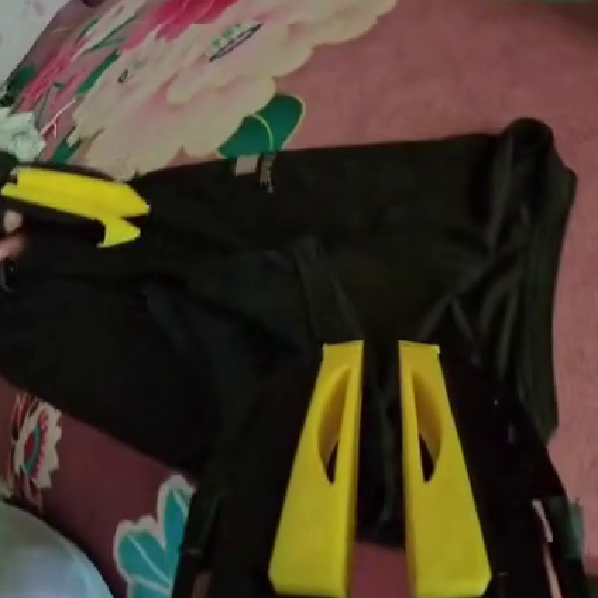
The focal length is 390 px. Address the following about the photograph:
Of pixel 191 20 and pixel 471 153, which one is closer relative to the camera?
pixel 471 153

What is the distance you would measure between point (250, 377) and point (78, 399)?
0.860 feet

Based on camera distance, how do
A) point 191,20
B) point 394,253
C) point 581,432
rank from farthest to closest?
point 191,20 → point 394,253 → point 581,432

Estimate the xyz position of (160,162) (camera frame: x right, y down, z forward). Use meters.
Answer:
(-0.211, -0.204, 0.569)

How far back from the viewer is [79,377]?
45.4 centimetres

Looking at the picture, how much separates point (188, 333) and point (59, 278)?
0.31m

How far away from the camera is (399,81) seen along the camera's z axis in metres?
0.43

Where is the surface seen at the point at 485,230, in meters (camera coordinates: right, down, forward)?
(0.147, -0.058, 0.291)

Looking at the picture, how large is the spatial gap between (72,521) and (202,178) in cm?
44.2

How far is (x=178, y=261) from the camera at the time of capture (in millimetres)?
441

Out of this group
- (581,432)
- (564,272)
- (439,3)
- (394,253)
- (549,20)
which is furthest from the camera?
(439,3)

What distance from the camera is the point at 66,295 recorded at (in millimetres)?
531

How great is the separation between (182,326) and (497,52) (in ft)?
1.56

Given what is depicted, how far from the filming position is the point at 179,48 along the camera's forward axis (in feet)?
2.61

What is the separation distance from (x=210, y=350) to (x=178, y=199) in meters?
0.23

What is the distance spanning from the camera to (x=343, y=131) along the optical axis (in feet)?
1.39

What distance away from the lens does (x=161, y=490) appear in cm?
34.3

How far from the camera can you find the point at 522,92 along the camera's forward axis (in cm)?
35.0

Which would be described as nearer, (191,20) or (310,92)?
(310,92)

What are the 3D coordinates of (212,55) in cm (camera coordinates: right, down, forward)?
(-18.2, -46.7, 69.3)

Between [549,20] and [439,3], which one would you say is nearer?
[549,20]

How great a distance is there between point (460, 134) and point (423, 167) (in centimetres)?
6.3

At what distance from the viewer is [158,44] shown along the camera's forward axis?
887 mm
